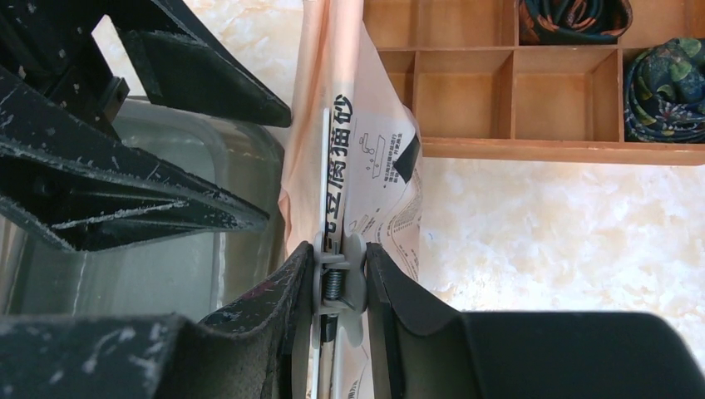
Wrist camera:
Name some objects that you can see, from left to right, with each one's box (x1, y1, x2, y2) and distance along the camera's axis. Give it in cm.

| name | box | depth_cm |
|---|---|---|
| pink plastic bag | [279, 0, 422, 399] | 17.8 |
| brown compartment organizer | [364, 0, 705, 165] | 35.0 |
| dark patterned rolled cloth | [624, 38, 705, 143] | 26.4 |

